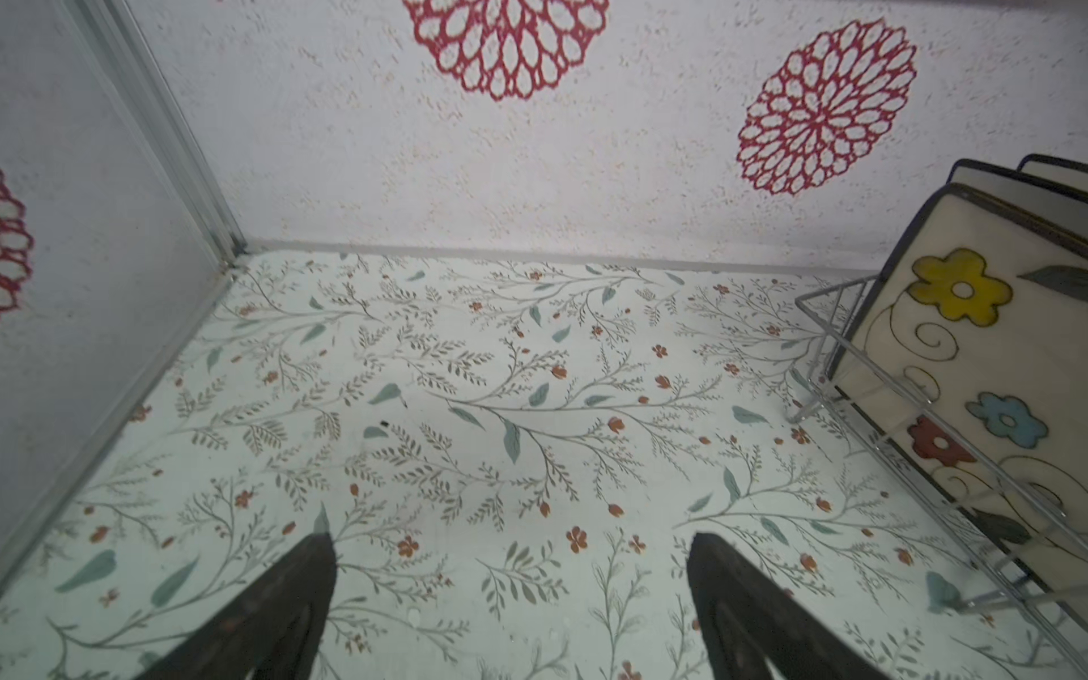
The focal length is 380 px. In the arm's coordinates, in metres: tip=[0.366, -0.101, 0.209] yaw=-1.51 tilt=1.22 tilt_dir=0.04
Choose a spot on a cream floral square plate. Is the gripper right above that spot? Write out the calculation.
Cream floral square plate: at (957, 289)
Where the gripper would land: (494, 656)
Error right in the image: about 0.273 m
Error up in the image: about 0.146 m
Image right, in the arm's axes = (cos(yaw), sin(yaw)) = (cos(-1.51), sin(-1.51)) = (0.061, -0.998)
Image up, in the arm's axes = (-sin(yaw), cos(yaw)) = (0.998, 0.061)
Move = error right * image right + error up * image up = 0.273 * (0.061, -0.998) + 0.146 * (0.998, 0.061) = (0.162, -0.264) m
Goal = tip + move = (0.366, -0.101) + (0.162, -0.264) = (0.528, -0.365) m
Distance to move = sqrt(0.162^2 + (-0.264)^2) = 0.310 m
Lined up (within 0.02 m)? 0.310 >= 0.02, so no
